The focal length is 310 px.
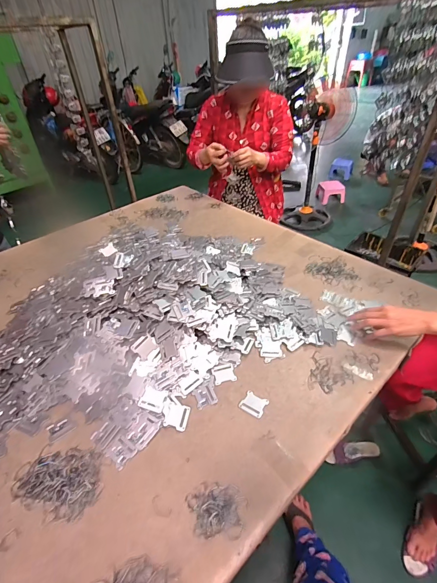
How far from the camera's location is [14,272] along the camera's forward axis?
1.037m

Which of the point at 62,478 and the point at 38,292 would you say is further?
the point at 38,292

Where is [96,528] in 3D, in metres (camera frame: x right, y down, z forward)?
(-0.187, 0.365, 0.471)

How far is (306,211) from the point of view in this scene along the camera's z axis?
279.5cm

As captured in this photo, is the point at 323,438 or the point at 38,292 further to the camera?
the point at 38,292

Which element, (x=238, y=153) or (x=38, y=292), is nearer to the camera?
(x=38, y=292)

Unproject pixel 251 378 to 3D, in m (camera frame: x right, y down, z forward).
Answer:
(0.071, 0.188, 0.664)

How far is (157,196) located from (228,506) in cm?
128.4

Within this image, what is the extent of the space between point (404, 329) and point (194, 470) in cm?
50.0

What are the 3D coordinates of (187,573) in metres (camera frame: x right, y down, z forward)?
(-0.043, 0.392, 0.425)

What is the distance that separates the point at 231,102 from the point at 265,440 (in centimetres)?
142.2

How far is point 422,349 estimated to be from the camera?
83.8 centimetres

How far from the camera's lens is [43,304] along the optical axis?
0.827 meters

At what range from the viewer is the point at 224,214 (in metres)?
1.287

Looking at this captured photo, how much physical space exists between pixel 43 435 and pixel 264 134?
4.485 feet

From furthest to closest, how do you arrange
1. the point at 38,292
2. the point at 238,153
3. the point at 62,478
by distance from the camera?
the point at 238,153 → the point at 38,292 → the point at 62,478

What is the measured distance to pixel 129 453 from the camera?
549mm

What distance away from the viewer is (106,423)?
1.930 feet

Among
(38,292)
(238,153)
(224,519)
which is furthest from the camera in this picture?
(238,153)

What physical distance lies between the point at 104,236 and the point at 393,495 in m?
1.434

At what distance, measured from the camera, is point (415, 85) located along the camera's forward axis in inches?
46.81

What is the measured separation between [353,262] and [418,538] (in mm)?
942

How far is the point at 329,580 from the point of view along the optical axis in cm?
62.2
